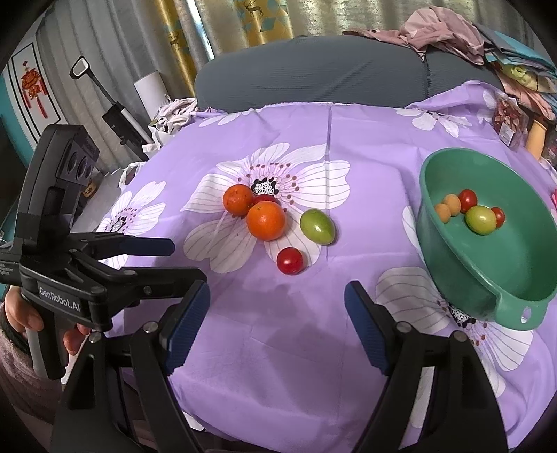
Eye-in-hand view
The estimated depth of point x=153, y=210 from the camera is 34cm.
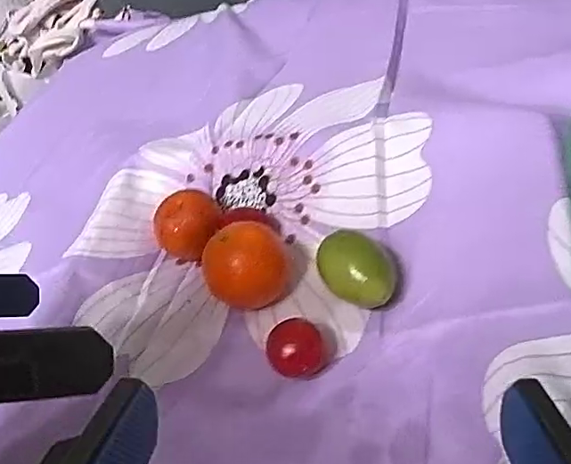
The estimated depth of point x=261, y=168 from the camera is 34cm.
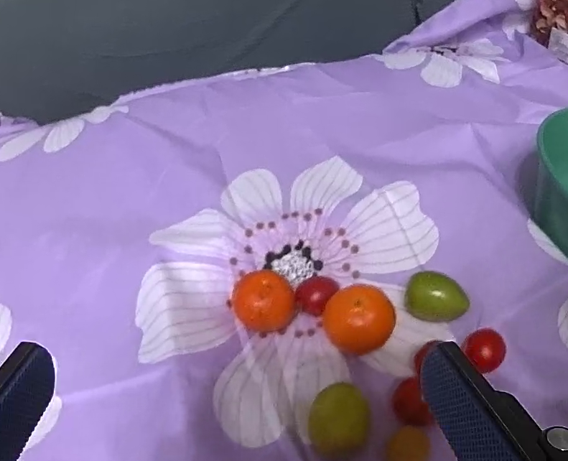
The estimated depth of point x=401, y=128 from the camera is 46cm.
